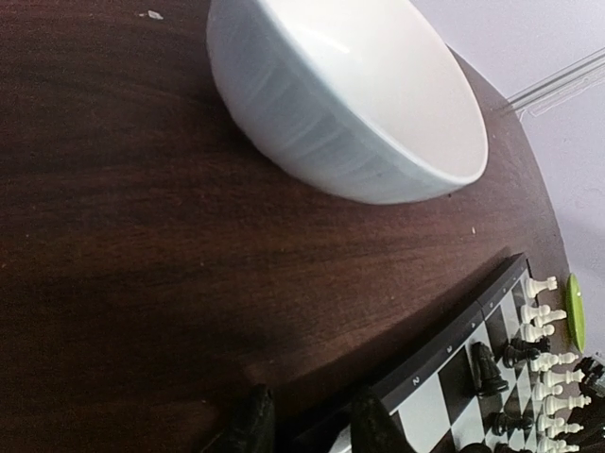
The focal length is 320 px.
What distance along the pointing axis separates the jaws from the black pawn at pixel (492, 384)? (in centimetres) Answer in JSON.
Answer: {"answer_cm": 3.5}
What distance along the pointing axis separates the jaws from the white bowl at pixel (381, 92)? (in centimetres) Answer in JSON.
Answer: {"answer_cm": 9.2}
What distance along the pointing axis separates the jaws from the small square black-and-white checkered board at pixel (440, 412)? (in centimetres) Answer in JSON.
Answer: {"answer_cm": 1.6}
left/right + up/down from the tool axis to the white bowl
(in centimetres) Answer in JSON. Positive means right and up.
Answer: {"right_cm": 3.1, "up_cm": 9.2}
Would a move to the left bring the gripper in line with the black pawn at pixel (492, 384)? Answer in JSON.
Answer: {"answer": false}
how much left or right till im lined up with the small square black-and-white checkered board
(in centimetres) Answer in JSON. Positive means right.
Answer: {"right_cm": 5.8}
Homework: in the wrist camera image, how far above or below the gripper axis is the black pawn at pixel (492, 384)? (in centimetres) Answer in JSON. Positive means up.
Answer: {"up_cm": -4.8}
